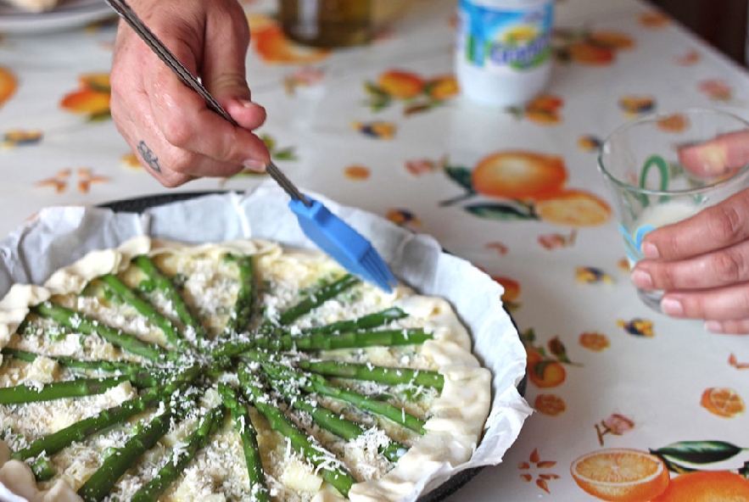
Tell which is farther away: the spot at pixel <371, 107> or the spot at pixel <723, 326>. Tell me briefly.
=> The spot at pixel <371, 107> is farther.
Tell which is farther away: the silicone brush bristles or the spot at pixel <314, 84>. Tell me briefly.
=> The spot at pixel <314, 84> is farther.
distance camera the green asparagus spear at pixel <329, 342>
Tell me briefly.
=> Looks like 63.8 centimeters.
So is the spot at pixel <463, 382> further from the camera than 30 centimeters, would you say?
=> yes
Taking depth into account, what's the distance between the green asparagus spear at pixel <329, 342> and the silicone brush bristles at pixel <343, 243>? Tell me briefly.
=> They're about 5.1 centimeters apart.
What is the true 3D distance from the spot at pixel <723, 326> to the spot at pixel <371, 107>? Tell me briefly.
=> 32.0 centimeters
